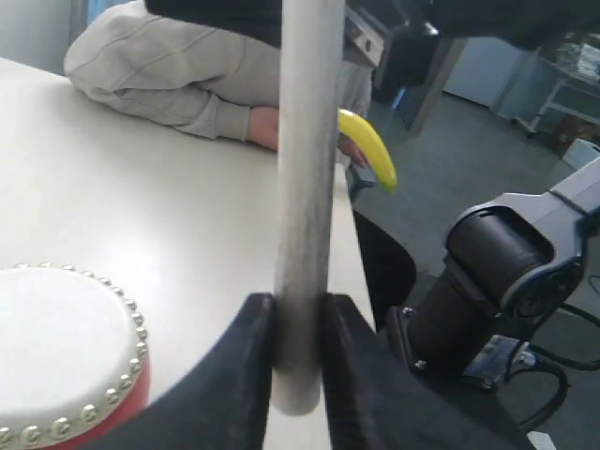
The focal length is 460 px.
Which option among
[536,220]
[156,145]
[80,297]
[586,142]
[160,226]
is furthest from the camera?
[586,142]

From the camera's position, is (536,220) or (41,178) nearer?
(536,220)

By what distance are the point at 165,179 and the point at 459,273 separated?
15.22 inches

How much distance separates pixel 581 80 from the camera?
13.999 feet

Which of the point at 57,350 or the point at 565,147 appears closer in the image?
the point at 57,350

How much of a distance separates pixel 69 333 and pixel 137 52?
1.624 ft

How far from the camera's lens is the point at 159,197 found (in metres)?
0.577

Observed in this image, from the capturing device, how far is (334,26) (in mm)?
103

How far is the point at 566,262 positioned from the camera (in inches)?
14.33

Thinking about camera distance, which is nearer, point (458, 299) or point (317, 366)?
point (317, 366)

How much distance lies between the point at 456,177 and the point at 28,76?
3012mm

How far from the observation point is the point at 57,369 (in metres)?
0.243

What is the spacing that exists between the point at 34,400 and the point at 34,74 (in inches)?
25.80

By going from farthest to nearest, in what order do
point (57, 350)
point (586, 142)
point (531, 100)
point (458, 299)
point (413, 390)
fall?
point (531, 100) > point (586, 142) > point (458, 299) > point (57, 350) > point (413, 390)

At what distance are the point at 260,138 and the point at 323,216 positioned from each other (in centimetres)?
65.8

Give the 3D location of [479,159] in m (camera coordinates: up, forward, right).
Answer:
(0.365, 3.814, 1.489)

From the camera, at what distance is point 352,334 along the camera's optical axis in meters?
0.094

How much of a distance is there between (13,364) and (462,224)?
358 millimetres

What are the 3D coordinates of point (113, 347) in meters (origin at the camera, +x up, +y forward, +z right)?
(-0.082, 0.266, -0.105)

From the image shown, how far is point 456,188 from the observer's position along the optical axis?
3.146 m

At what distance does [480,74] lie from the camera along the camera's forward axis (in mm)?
4771

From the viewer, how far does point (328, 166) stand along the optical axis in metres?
0.111

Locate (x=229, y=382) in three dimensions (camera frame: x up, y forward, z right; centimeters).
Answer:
(-2.9, 7.6, -1.1)
